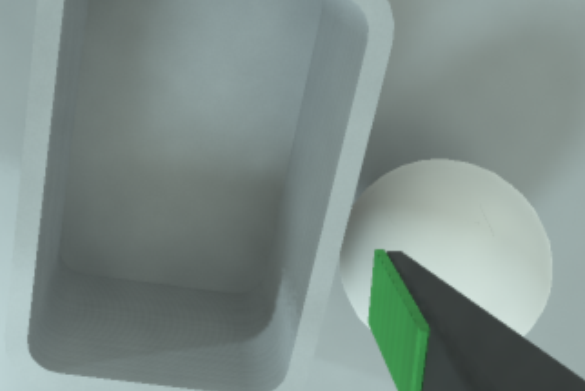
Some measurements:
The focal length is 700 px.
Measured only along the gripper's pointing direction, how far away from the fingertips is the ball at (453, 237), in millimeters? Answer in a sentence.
Measured along the approach axis, the fingertips are short of the ball at (453, 237) by 85 millimeters.

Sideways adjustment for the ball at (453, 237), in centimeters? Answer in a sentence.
The side offset from the fingertips to the ball at (453, 237) works out to 7.8 centimeters right.

